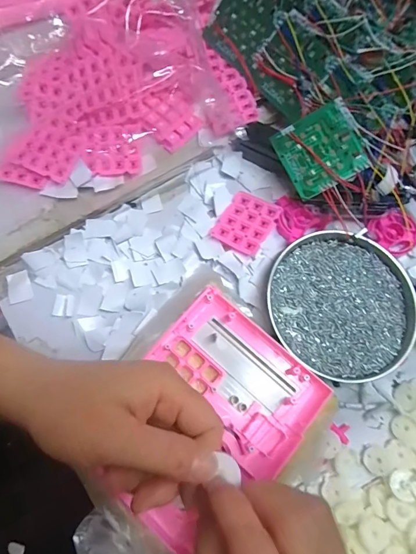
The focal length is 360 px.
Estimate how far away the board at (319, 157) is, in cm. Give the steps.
Opposite edges: (280, 162), (355, 124)
Actual size ≈ 8.0 cm
Apparent size = √((355 − 280)² + (162 − 124)²) = 84 px
Distance from the camera = focal length × actual size ÷ apparent size = 360 × 8.0 ÷ 84 = 34.3 cm
